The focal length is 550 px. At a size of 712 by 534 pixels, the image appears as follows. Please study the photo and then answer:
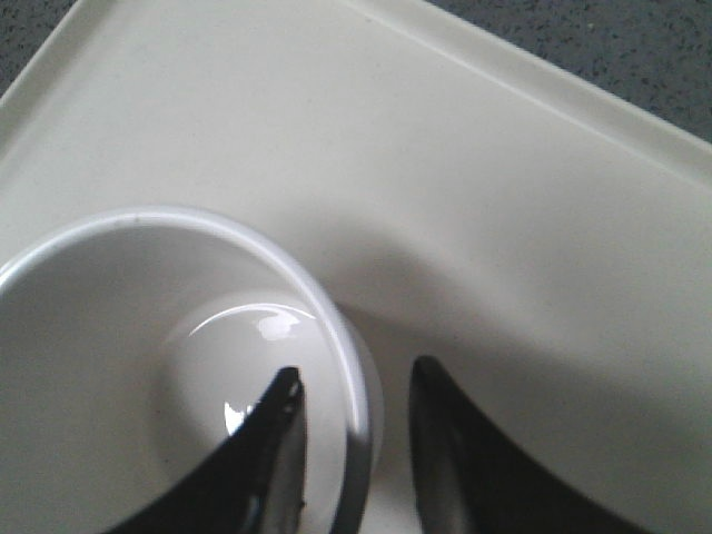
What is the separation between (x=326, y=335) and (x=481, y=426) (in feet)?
0.11

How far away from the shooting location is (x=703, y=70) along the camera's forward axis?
0.20 meters

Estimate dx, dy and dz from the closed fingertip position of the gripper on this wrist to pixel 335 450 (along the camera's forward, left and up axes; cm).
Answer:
(6.8, 0.9, -3.4)

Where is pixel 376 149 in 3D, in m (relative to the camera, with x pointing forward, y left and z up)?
(0.207, -0.009, 0.040)

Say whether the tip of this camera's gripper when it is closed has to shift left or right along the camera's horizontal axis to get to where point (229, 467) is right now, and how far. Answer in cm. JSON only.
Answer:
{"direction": "left", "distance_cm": 2.0}

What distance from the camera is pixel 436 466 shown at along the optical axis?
0.09 meters

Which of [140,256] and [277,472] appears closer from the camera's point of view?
[277,472]

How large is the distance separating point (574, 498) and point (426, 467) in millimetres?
36

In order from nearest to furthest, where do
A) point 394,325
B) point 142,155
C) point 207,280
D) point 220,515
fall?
point 220,515
point 207,280
point 394,325
point 142,155

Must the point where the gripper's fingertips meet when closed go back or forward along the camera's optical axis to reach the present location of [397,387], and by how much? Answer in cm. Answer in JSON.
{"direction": "forward", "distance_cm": 7.1}

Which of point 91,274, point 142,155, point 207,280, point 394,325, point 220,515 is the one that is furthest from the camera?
point 142,155

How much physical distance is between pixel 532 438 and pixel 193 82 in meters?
0.18

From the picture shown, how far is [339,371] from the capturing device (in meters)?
0.10

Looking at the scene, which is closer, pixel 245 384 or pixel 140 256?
pixel 140 256

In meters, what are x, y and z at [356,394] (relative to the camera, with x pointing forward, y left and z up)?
(0.102, -0.001, -0.026)

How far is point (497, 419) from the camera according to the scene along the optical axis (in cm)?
18.2

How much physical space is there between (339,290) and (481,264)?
0.05 meters

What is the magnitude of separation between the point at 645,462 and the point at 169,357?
0.16 m

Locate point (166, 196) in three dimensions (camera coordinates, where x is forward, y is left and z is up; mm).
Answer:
(214, 73, 23)

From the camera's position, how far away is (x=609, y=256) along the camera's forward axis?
0.19 metres

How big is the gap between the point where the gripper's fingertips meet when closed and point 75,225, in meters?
0.07

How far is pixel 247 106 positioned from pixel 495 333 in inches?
5.05

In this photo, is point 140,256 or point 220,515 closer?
point 220,515

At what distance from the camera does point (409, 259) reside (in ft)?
0.65

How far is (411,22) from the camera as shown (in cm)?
21.3

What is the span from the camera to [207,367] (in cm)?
19.6

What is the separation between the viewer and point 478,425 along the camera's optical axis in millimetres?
85
